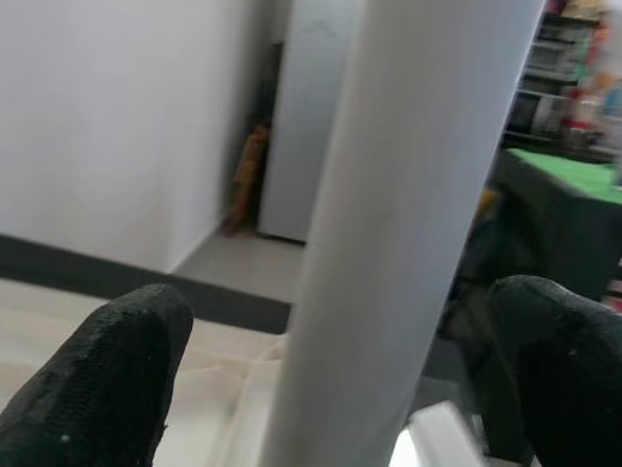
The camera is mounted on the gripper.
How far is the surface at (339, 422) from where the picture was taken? 9.1 cm
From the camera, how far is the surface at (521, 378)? 8.4 cm
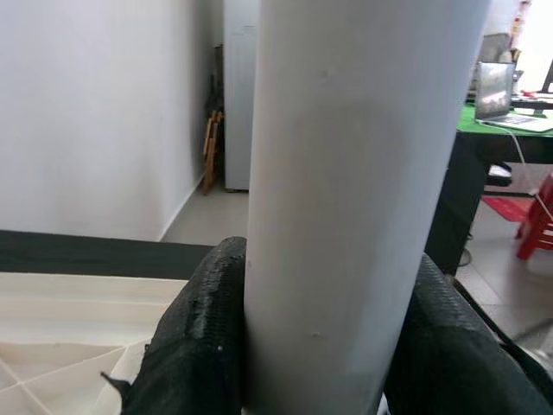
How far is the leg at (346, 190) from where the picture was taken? 5.4 cm
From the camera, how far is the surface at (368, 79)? 5.3 cm
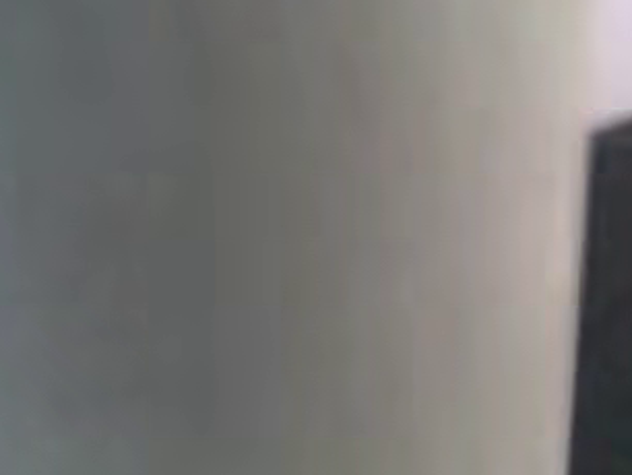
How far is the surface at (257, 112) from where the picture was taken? 5.3 cm
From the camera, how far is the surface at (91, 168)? 4.9 cm
